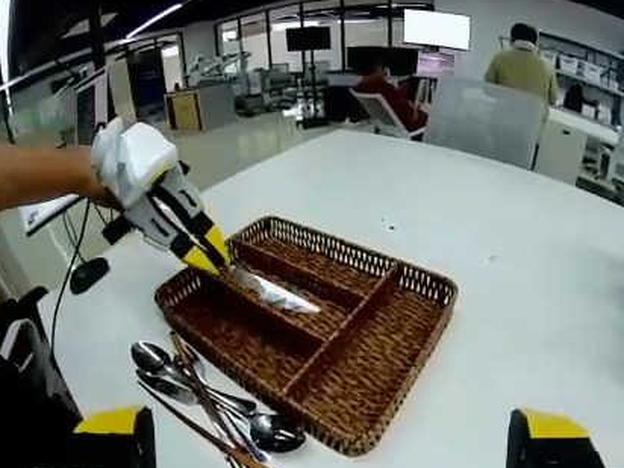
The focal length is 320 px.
Estimate depth: pixel [427, 305]. A rough figure will do.
approximately 0.4 metres
Estimate depth: pixel [335, 71]. A rough figure will do.
approximately 4.6 metres
Estimate depth: pixel [255, 124]. A rough figure will do.
approximately 4.9 metres
Estimate depth: pixel [294, 70]. A rough figure will do.
approximately 5.8 metres
Estimate depth: pixel [503, 59]. A rough figure will do.
approximately 1.7 metres
Estimate depth: pixel [546, 271]. A rough figure will do.
approximately 0.5 metres
Give an estimate of the distance between pixel [102, 176] and pixel [546, 271]. A rough figure will do.
approximately 0.7 metres
What is the distance between pixel [503, 59] and pixel [255, 124], measured point to point? A rough figure will do.
approximately 3.9 metres
